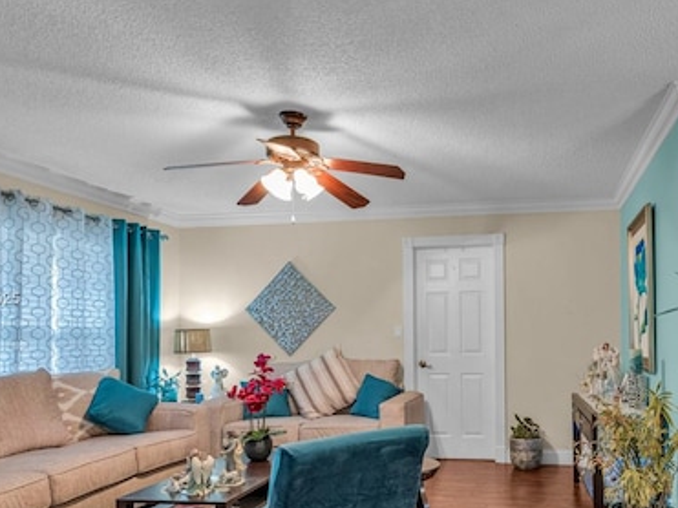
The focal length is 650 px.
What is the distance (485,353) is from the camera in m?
6.15

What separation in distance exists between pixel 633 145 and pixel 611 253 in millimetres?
1923

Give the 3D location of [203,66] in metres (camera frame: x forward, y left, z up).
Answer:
(3.06, 0.61, 0.84)

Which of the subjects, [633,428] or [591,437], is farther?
[591,437]

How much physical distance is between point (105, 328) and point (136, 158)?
176 cm

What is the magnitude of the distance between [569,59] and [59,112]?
2.70m

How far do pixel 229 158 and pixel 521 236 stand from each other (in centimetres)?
294

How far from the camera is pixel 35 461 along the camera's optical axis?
368 cm

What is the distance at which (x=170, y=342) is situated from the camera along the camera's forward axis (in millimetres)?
6710

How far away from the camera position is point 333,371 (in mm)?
5970

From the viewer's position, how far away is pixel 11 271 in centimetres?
474

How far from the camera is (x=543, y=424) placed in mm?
5856

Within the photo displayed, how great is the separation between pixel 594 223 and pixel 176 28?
4.50m

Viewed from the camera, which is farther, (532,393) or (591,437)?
(532,393)

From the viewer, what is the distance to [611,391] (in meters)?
4.22

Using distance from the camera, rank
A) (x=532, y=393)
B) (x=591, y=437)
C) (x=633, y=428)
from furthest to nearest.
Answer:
1. (x=532, y=393)
2. (x=591, y=437)
3. (x=633, y=428)

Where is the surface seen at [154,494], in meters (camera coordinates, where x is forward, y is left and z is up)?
(3.27, 0.93, -1.22)

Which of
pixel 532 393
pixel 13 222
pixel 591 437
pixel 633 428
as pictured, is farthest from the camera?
pixel 532 393

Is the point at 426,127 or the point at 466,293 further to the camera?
the point at 466,293

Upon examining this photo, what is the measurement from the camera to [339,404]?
5.82m

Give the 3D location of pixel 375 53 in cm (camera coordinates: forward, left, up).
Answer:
(291, -16, 87)

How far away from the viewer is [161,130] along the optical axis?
4.01 metres

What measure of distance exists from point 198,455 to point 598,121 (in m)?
2.95
